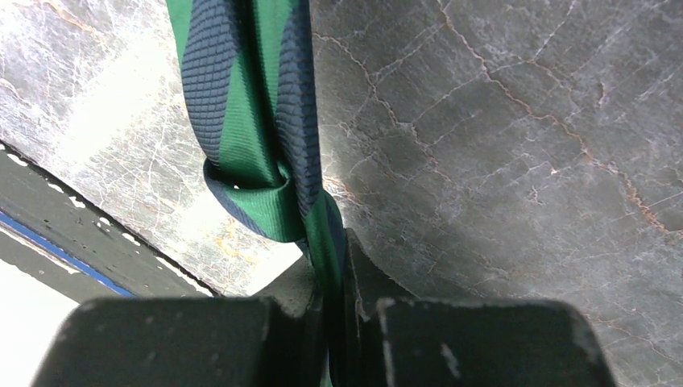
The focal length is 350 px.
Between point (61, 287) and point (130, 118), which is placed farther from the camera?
point (61, 287)

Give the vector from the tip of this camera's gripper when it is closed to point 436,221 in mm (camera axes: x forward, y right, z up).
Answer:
(0, 43, 5)

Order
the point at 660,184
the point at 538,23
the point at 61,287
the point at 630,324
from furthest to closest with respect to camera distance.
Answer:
the point at 61,287
the point at 630,324
the point at 660,184
the point at 538,23

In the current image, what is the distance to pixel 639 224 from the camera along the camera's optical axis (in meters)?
0.131

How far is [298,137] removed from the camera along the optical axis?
77mm

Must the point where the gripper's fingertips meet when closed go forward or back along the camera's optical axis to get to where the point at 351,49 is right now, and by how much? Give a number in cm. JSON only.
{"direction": "back", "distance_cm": 3.8}

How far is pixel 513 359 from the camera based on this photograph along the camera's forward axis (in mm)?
30

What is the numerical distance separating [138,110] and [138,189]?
48mm

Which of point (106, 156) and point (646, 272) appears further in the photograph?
point (106, 156)

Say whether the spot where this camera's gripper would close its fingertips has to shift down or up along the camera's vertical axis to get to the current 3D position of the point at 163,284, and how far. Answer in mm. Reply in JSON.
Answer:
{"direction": "down", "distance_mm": 42}

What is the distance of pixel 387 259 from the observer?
170mm

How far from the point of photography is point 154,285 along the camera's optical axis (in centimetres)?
23.1

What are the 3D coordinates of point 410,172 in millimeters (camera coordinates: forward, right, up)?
(136, 28, 9)

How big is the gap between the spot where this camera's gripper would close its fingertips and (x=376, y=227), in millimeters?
20

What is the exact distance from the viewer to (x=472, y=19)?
0.100 meters

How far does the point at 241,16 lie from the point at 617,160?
0.126 metres

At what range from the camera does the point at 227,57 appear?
0.259 ft

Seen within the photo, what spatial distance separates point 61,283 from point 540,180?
1.006 feet

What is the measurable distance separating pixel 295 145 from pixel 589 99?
0.094 metres

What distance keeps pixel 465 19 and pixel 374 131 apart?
0.150 ft

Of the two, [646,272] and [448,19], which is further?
[646,272]

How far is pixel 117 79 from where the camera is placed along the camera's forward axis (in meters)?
0.136

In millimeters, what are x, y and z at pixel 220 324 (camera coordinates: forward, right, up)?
(32, -11, -12)

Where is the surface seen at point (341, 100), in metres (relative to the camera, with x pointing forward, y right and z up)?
(0.123, 0.000, 0.033)

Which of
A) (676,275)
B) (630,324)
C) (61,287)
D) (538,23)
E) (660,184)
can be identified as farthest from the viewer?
(61,287)

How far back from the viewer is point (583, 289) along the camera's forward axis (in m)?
0.157
